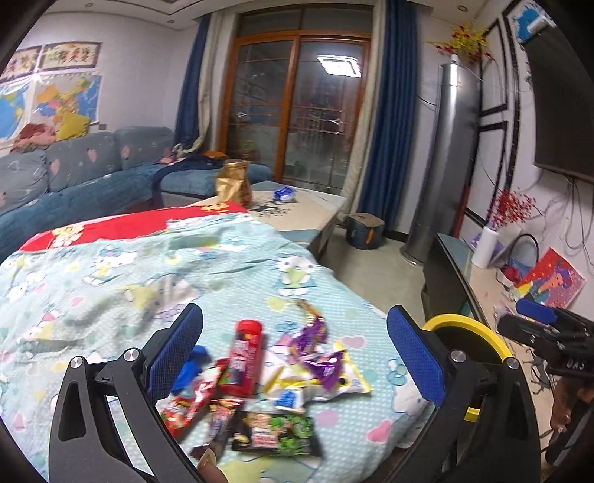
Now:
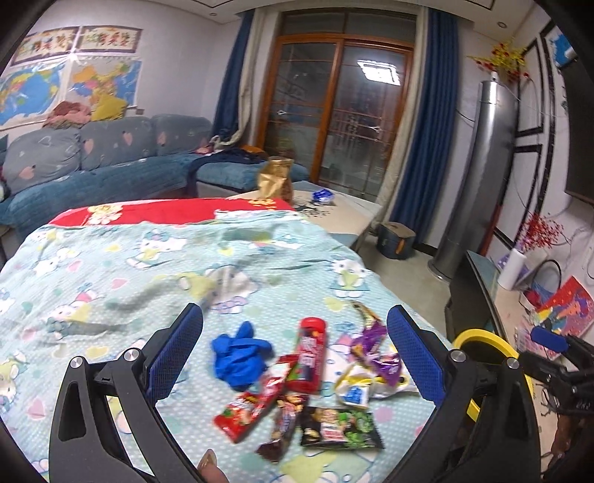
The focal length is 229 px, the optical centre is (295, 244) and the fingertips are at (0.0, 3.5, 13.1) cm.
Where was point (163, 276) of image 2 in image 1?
[112, 290]
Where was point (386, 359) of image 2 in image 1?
[322, 360]
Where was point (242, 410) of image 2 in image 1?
[175, 413]
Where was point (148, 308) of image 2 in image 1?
[100, 322]
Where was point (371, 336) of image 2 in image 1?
[307, 335]
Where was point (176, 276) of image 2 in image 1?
[122, 289]
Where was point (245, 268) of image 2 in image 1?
[187, 275]
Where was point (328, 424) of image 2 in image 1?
[260, 429]
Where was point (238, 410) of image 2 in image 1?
[171, 414]
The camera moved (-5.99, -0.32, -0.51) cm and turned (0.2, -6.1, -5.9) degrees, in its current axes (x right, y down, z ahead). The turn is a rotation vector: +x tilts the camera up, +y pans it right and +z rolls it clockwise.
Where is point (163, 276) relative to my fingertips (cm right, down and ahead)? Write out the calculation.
In image 1: (112, 290)
Lens distortion: too large to triangulate
Depth by eye ≈ 27.6 cm
Right of the camera ≈ -18.2 cm
Down from the camera ≈ 4.4 cm
Offset = (right, down, depth) − fingertips = (-18.2, 4.4, 27.6) − (0.0, 3.5, 13.1) = (-18.2, 0.9, 14.5) cm
Would closing now pinch that exact spot? no
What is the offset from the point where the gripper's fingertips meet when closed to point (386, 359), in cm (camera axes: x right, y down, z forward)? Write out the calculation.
In image 1: (322, 360)
Lens distortion: too large to triangulate
Depth by eye ≈ 20.5 cm
Right of the camera ≈ 9.5 cm
Down from the camera ≈ 12.2 cm
Offset = (right, down, depth) − fingertips = (9.5, 12.2, 20.5) − (0.0, 3.5, 13.1) = (9.5, 8.7, 7.4) cm
Would closing now pinch that exact spot? no
